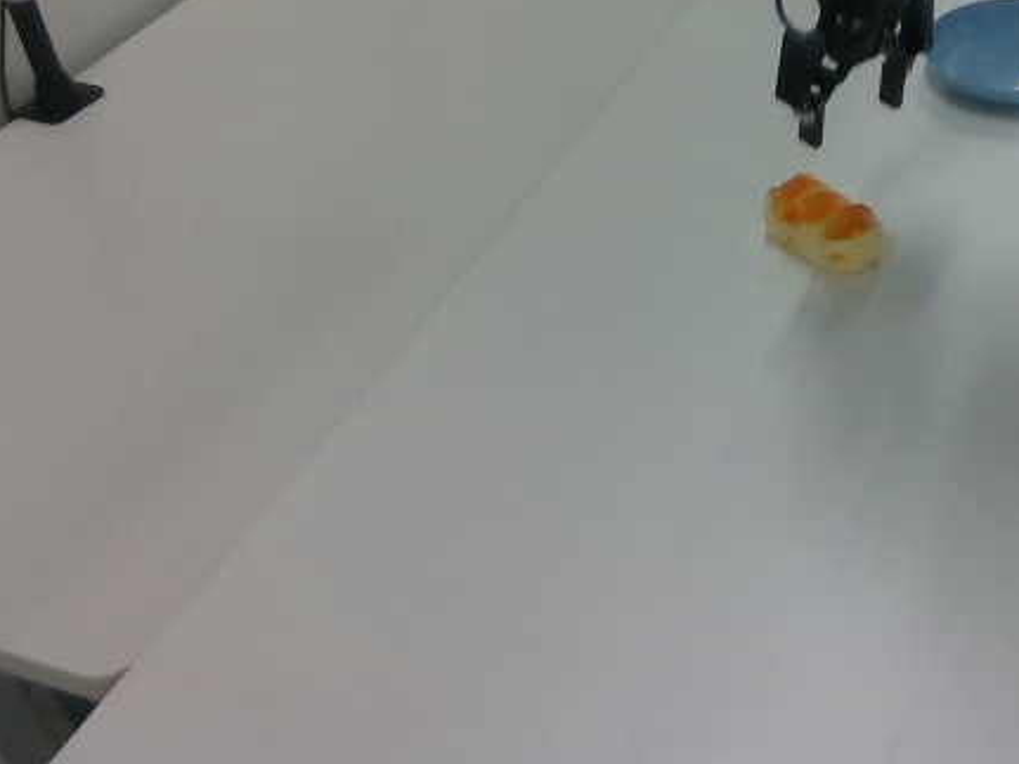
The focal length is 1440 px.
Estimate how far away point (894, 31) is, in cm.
112.2
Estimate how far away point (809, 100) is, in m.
1.105
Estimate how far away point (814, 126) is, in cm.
113.4
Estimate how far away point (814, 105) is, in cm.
111.5
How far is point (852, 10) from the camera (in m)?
1.074
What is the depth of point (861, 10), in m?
1.071
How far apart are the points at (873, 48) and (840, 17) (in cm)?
5.5
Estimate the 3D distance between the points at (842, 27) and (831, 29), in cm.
0.9
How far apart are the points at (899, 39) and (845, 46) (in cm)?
5.6
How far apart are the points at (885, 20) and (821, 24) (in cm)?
5.4
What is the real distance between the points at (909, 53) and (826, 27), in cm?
9.8
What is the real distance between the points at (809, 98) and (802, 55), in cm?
3.9
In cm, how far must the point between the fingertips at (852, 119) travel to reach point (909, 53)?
7.0
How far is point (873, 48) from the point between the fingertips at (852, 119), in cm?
7.0
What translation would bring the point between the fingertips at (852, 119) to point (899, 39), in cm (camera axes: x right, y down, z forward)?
3.3, -5.9, -4.0
